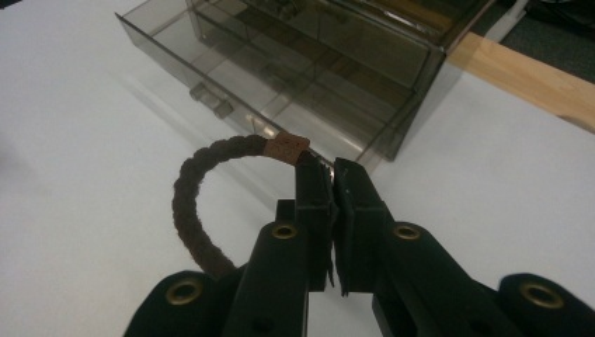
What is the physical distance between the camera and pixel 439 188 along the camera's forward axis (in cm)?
23.0

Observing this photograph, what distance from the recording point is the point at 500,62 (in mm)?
331

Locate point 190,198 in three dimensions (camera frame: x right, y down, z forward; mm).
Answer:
(-33, 9, 94)

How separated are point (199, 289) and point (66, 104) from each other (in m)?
0.294

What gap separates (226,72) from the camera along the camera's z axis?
29.2cm

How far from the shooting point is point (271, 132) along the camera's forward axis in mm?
190

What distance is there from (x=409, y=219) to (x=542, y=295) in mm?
165

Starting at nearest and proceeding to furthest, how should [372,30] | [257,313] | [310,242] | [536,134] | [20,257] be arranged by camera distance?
1. [257,313]
2. [310,242]
3. [372,30]
4. [20,257]
5. [536,134]

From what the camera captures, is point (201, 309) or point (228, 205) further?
point (228, 205)

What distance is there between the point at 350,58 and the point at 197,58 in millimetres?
174

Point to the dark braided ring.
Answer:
(188,204)

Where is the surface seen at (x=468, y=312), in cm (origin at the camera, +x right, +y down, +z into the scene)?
(2.9, 2.4, 5.0)

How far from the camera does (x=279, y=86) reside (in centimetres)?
27.9

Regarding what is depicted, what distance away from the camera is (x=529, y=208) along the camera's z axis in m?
0.222

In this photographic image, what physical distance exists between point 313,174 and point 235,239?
0.444ft

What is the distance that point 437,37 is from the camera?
0.157 m

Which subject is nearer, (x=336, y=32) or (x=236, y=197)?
(x=336, y=32)

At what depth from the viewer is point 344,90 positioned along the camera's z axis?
223mm
